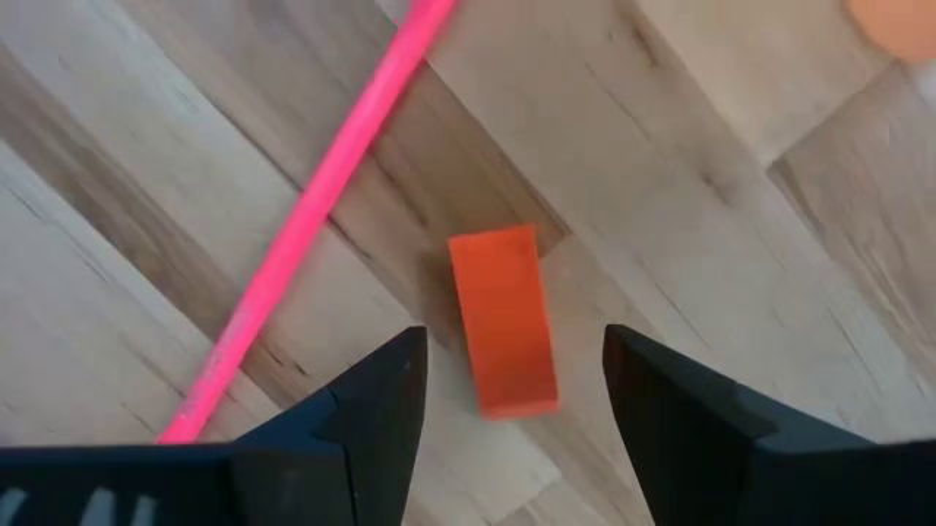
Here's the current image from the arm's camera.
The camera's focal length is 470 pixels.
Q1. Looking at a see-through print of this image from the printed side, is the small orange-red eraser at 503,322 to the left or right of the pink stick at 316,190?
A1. Right.

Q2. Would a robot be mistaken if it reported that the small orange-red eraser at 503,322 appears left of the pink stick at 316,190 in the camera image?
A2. Yes.

